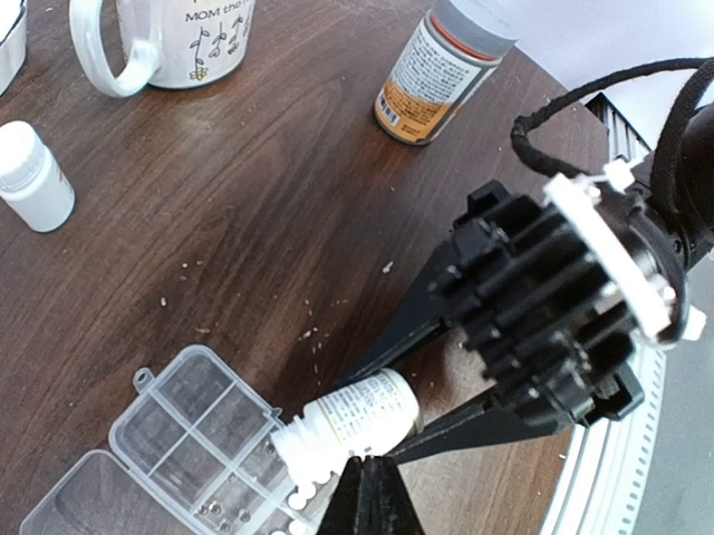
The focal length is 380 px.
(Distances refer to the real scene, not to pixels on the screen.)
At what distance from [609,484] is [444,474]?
167 millimetres

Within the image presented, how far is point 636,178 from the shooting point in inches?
5.07

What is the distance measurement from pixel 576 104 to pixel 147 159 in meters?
0.466

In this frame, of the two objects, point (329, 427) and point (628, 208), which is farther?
point (329, 427)

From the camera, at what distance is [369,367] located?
14.7 centimetres

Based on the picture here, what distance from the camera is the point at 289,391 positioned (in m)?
0.177

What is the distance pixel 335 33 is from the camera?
0.269 metres

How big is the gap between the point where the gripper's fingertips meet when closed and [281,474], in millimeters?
88

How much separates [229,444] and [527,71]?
1.492 ft

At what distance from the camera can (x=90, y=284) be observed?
6.08 inches

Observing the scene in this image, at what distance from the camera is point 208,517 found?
14.1cm

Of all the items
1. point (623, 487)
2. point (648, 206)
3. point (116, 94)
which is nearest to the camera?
point (648, 206)

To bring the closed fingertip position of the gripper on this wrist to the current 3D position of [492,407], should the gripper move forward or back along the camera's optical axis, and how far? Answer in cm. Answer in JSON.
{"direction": "forward", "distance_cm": 2.5}

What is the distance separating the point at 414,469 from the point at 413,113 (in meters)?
0.213

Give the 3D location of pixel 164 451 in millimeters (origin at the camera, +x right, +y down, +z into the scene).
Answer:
(-95, 81, 145)

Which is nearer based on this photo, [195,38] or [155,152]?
[195,38]

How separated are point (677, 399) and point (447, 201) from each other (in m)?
0.338

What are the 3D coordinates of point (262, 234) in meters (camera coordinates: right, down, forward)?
(-0.057, -0.024, 0.197)

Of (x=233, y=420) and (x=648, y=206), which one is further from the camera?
(x=233, y=420)

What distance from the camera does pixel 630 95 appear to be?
0.407 m

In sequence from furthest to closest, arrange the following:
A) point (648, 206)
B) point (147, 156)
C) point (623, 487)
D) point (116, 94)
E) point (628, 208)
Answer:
1. point (623, 487)
2. point (147, 156)
3. point (116, 94)
4. point (648, 206)
5. point (628, 208)

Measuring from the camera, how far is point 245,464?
0.156 m

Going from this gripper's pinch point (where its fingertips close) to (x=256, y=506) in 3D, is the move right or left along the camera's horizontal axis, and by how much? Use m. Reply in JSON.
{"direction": "left", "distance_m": 0.054}

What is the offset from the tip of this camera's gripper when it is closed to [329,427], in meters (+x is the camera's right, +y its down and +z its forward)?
(-0.015, 0.002, 0.037)

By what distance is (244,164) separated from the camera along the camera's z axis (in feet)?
0.672

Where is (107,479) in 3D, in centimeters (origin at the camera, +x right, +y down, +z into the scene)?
(-12.2, 9.5, 13.0)

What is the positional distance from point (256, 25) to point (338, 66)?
0.078 meters
